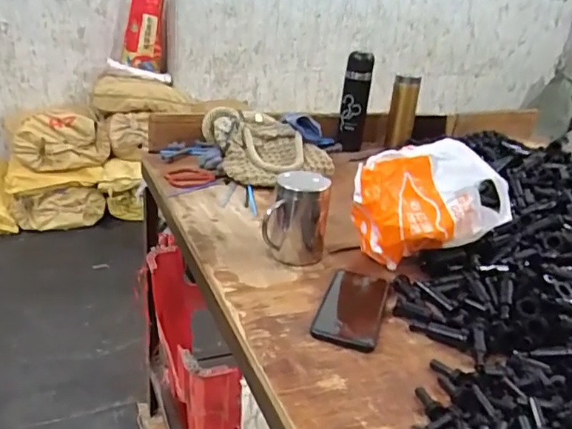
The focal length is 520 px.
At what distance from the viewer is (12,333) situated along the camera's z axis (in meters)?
1.609

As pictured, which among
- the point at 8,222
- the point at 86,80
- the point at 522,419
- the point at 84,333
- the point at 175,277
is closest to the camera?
the point at 522,419

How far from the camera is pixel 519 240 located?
2.517 feet

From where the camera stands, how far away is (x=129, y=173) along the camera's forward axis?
2.221 metres

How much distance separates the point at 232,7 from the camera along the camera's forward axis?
2528 millimetres

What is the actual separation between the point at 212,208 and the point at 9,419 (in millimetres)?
899

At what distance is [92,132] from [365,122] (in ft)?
4.499

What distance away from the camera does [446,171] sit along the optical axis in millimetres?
740

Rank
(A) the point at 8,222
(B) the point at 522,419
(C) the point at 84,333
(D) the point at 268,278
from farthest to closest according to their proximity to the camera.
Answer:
(A) the point at 8,222, (C) the point at 84,333, (D) the point at 268,278, (B) the point at 522,419

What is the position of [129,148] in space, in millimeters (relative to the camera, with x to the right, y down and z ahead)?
(-665, -283, 2197)

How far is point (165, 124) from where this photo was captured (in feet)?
3.656

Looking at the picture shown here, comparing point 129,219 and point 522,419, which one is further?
point 129,219

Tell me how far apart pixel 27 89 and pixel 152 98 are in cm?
75.1

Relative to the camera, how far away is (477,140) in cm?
117.4

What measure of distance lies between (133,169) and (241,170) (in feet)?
4.462

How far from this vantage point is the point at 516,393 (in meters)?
0.523

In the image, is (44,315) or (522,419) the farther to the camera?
(44,315)

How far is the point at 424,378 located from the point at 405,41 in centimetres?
240.4

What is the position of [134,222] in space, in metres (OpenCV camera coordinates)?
(-0.678, 0.035, 2.307)

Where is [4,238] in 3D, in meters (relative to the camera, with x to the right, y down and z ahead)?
(-1.154, 0.099, 2.082)

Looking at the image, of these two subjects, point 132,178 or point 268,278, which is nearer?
point 268,278

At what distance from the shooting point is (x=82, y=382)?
4.773 ft

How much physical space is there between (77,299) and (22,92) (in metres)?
1.260
